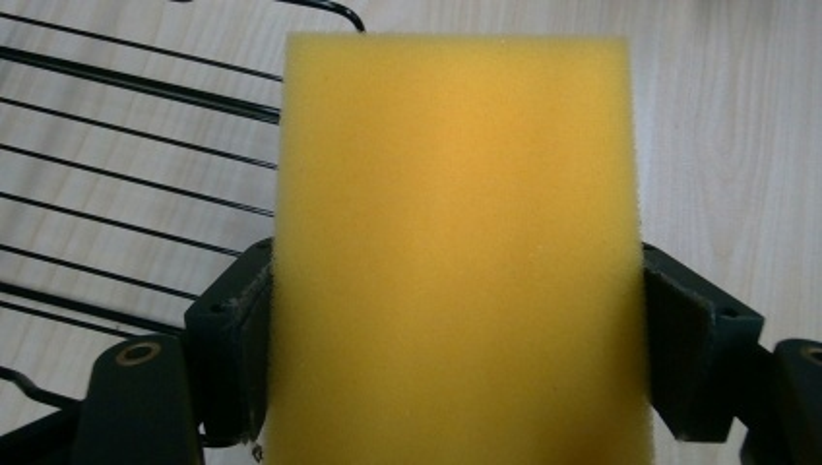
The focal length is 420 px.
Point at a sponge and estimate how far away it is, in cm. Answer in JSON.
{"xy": [456, 252], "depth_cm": 7.4}
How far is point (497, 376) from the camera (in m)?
0.07
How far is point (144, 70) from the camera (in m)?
0.20
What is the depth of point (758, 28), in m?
0.21
